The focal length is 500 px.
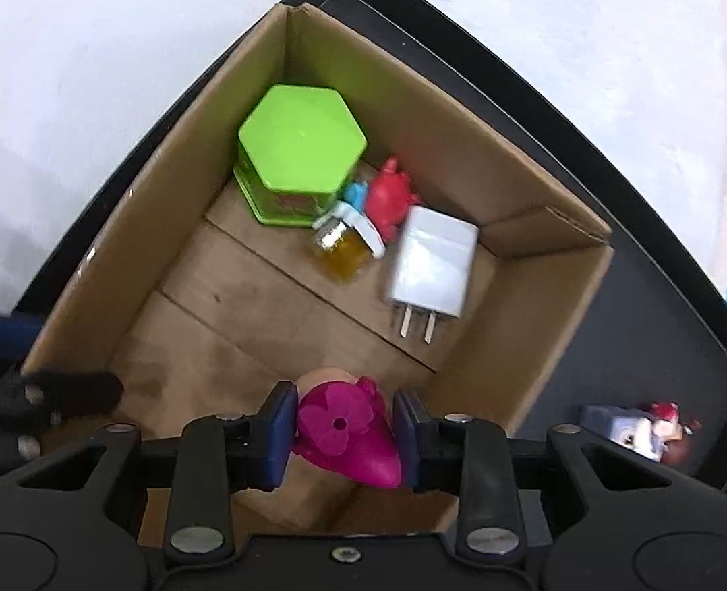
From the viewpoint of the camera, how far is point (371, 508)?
226 millimetres

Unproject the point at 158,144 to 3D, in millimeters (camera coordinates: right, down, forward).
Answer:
(-102, -74, 227)

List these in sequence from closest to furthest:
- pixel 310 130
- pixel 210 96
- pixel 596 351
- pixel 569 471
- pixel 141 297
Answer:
pixel 569 471
pixel 210 96
pixel 310 130
pixel 141 297
pixel 596 351

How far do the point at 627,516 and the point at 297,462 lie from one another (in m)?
0.21

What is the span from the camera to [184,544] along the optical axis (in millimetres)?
56

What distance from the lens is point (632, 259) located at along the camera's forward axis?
0.940 ft

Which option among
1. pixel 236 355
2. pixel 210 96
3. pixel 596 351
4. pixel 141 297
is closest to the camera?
pixel 210 96

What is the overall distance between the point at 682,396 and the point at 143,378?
342mm

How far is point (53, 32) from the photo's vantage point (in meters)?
0.23

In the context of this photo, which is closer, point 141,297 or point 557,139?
point 141,297

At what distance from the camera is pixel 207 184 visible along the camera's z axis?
0.21 m

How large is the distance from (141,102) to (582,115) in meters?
0.27

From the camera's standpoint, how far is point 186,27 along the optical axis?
0.809 ft

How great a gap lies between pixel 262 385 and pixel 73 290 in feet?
0.40

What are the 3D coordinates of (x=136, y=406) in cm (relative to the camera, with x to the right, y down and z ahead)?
(-11.7, 5.9, 23.9)

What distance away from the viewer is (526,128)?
271 mm

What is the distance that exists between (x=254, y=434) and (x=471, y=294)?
0.589ft

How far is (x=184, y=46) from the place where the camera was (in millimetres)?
247

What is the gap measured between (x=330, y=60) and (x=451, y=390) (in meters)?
0.16

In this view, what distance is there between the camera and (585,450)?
0.08m

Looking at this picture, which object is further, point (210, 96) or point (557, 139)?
point (557, 139)

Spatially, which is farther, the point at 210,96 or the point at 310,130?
the point at 310,130

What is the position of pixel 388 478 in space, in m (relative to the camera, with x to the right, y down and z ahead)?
(0.007, 0.049, 0.129)
